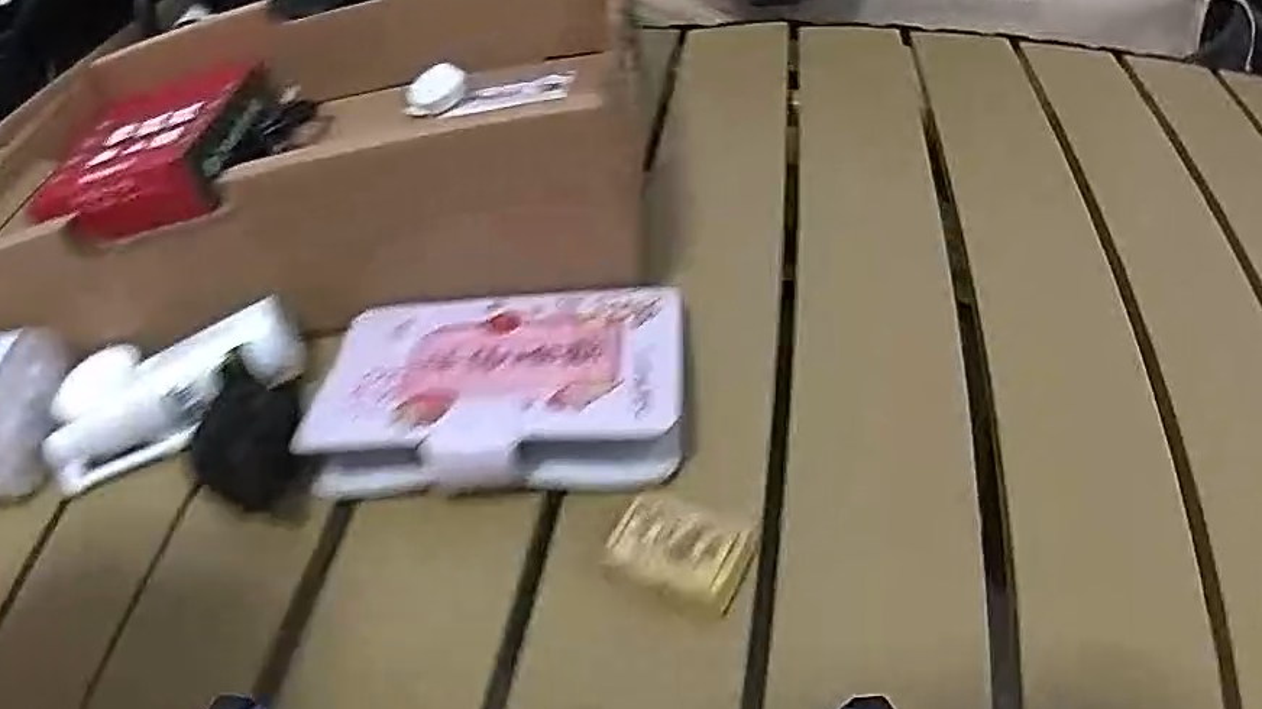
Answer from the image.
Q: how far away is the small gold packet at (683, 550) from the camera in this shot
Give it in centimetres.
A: 20.5 centimetres
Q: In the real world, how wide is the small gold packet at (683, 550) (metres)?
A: 0.021 metres
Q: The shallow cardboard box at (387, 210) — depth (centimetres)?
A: 25.6 centimetres
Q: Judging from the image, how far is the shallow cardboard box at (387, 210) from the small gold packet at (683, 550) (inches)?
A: 5.3 inches
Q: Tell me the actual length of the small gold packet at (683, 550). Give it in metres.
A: 0.033 metres
